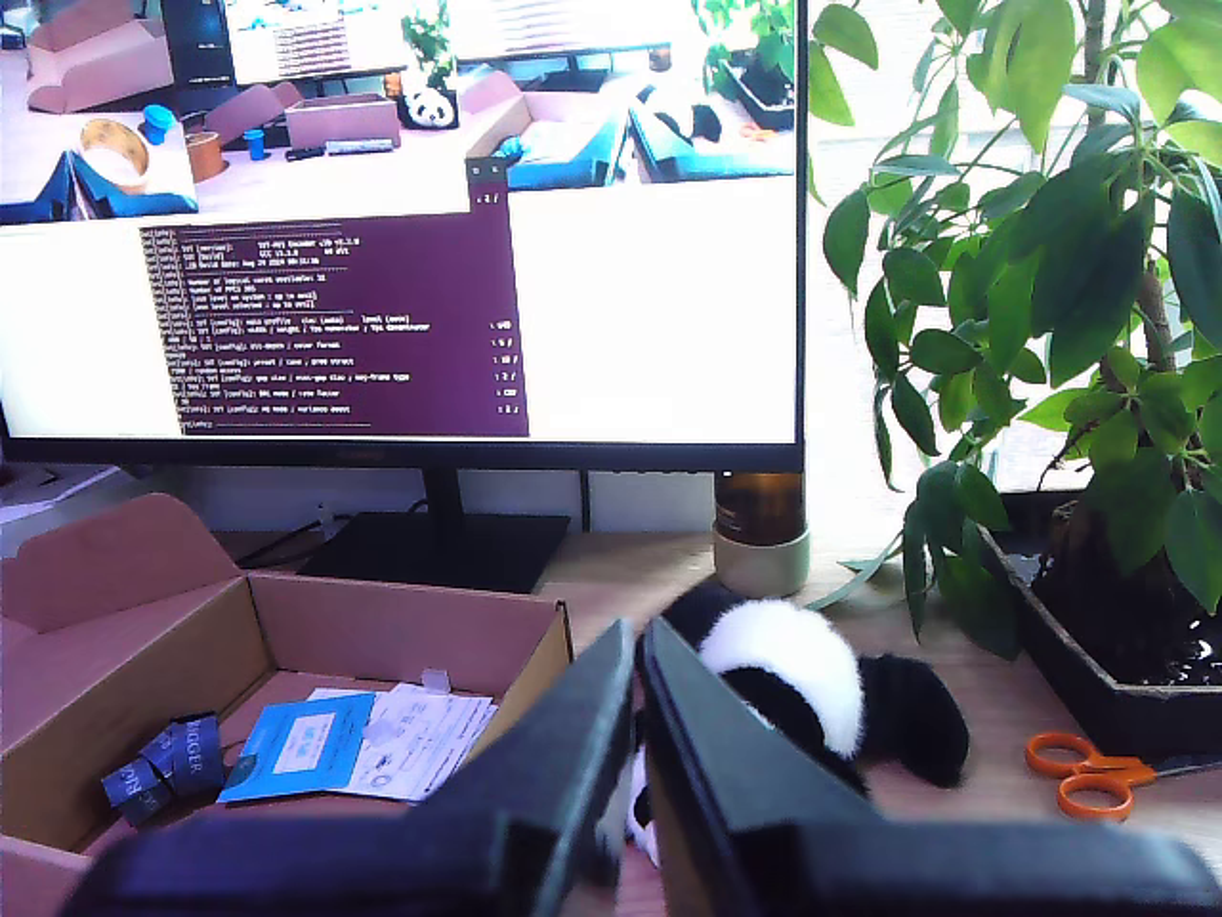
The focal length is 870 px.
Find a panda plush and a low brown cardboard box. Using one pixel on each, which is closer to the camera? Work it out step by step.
Panda plush: at (846, 707), depth ≈ 40.4 cm
Low brown cardboard box: at (138, 629), depth ≈ 49.3 cm
Depths: 40.4 < 49.3
Answer: panda plush
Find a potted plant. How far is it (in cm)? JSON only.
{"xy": [1072, 277], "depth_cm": 40.4}
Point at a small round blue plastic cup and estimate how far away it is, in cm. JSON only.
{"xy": [252, 134], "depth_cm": 50.2}
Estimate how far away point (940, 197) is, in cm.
50.4
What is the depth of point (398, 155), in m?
0.49
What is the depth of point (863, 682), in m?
0.42
